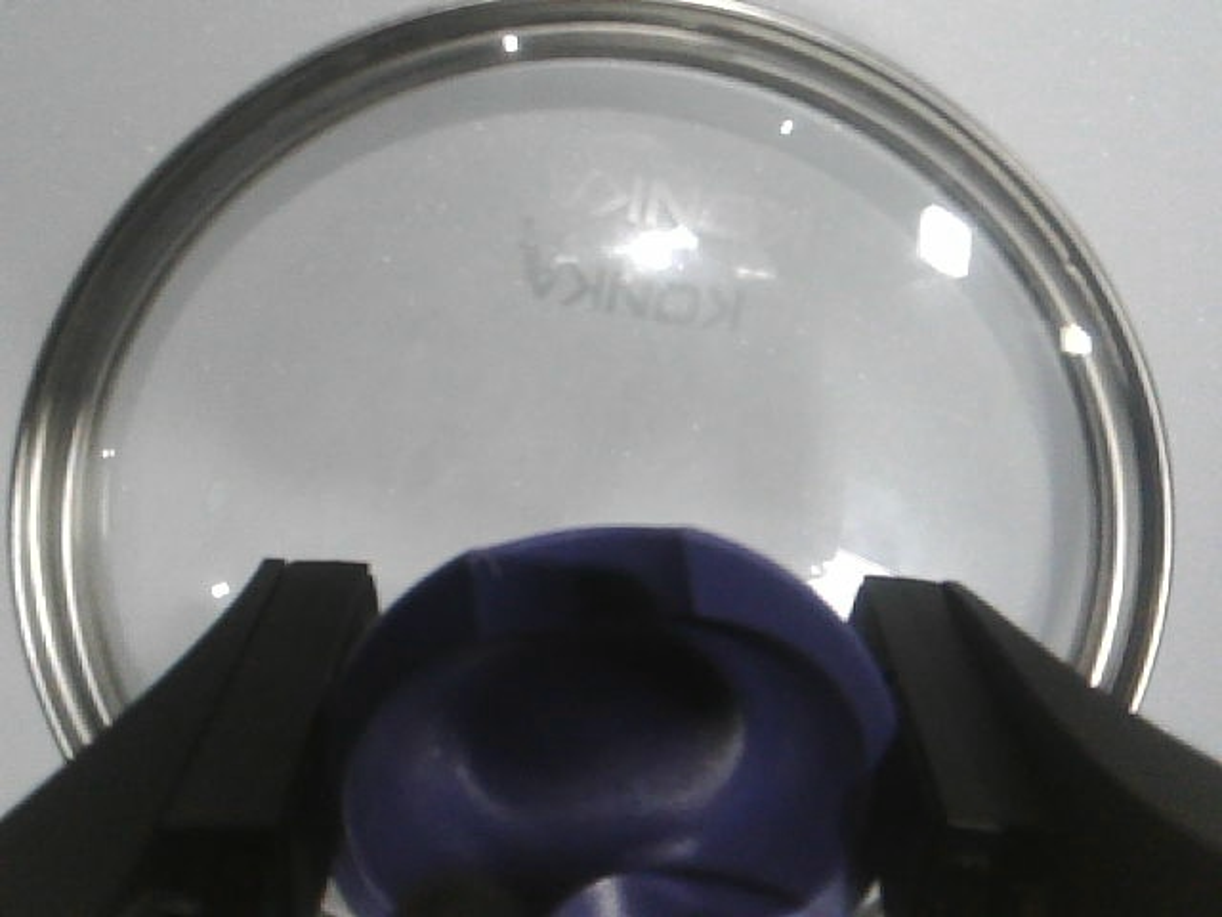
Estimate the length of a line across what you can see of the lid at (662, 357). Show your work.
Physical span ≈ 16.8 cm
Edges: (34, 386), (1128, 336)
Span in pixels = √((1128 − 34)² + (386 − 336)²) = 1095 px
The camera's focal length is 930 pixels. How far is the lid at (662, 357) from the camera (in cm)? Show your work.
Depth = focal length × physical span / span in pixels = 930 × 16.8 / 1095 = 14.3 cm
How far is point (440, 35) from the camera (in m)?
0.14
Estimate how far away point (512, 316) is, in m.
0.15
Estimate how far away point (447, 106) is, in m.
0.14
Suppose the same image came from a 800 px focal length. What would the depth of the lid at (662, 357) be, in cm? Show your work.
Depth = focal length × physical span / span in pixels = 800 × 16.8 / 1095 = 12.3 cm
